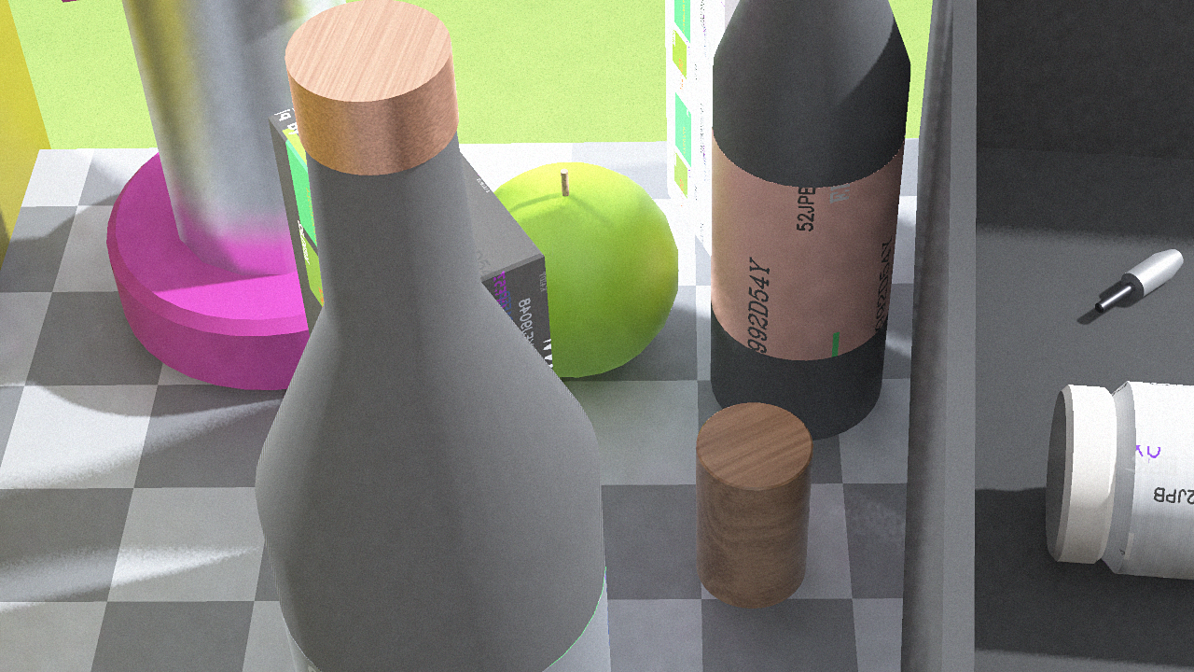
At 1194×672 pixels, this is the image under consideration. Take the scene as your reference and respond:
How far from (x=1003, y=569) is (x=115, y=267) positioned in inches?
12.76

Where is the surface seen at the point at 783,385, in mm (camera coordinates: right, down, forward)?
(62, 16, 682)

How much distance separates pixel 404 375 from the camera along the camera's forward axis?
0.406 m

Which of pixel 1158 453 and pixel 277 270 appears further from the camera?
pixel 277 270

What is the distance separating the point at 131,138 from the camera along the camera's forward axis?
2.229 meters

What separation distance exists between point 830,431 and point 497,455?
298mm

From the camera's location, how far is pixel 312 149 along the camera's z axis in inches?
14.72

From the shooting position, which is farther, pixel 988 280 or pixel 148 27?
pixel 988 280

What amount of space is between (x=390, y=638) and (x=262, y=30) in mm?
272

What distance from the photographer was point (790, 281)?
648 millimetres

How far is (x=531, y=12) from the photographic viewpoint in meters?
2.363

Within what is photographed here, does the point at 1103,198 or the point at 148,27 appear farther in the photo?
the point at 1103,198

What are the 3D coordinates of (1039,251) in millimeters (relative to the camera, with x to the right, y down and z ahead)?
(163, -31, 759)

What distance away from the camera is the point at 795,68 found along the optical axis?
596 mm

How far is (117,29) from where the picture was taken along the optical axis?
93.23 inches

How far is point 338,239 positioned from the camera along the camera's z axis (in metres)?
0.387

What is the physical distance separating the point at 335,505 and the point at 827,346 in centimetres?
28.1

